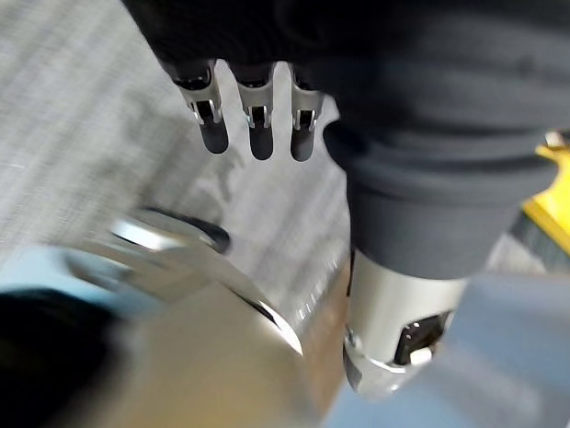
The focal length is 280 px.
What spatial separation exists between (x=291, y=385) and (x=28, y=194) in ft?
1.72

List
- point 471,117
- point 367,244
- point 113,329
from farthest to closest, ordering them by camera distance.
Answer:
1. point 113,329
2. point 367,244
3. point 471,117

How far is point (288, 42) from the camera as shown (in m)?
0.06

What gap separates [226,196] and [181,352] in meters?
0.44

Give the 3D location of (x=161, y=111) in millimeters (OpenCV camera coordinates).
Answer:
(-218, -180, 509)

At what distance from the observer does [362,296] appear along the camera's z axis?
0.09 m

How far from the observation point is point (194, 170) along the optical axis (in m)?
0.52

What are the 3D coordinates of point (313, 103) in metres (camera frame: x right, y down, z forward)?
(0.014, -0.053, 0.136)

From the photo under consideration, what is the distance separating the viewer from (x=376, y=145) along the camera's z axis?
0.192 ft

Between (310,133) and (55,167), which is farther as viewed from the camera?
(55,167)

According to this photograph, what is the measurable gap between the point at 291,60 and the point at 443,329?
0.09 m

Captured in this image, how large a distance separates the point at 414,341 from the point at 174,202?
48.7 cm

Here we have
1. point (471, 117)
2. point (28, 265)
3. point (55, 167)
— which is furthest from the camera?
point (55, 167)

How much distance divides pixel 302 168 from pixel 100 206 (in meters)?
0.37

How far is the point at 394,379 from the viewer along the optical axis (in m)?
0.10

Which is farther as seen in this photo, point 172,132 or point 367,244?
point 172,132

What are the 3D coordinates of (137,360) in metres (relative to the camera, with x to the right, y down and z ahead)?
(-0.052, 0.051, 0.098)

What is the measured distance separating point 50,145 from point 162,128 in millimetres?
170

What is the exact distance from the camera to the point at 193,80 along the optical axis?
0.12m

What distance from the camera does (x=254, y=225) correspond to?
54.7cm

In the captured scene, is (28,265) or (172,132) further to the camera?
(172,132)

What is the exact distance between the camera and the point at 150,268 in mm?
176

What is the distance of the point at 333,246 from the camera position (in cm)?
59.8
